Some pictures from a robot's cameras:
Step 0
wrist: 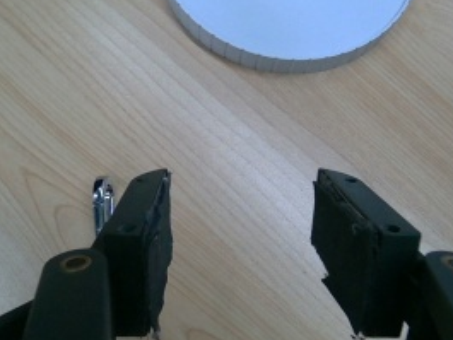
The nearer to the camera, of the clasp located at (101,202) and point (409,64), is the clasp located at (101,202).
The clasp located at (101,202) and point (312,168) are 120 mm apart.
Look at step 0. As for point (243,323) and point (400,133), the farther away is point (400,133).
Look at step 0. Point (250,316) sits 198 mm from the camera.
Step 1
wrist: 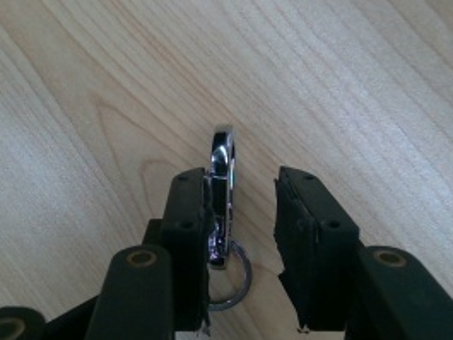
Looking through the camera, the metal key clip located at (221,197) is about 100 mm away.
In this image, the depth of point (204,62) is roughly 135 mm.
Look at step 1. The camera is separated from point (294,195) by 90 mm.
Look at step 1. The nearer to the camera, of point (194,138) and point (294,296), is point (294,296).
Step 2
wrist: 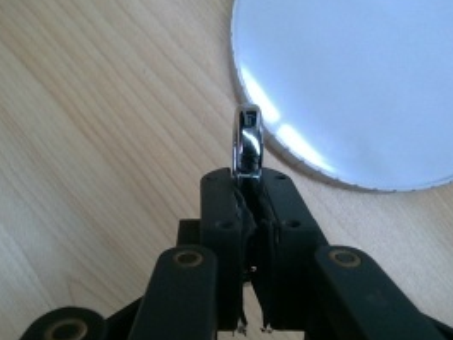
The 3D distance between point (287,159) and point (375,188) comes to 47 mm.
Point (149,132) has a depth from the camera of 207 mm.
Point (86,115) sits 207 mm from the camera.
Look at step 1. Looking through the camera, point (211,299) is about 135 mm away.
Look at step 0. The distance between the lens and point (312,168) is 220 mm.
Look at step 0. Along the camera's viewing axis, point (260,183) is 216 mm out.
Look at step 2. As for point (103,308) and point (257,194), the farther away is point (103,308).
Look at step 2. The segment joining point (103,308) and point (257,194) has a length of 138 mm.
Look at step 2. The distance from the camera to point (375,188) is 194 mm.
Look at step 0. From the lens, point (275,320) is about 198 mm away.
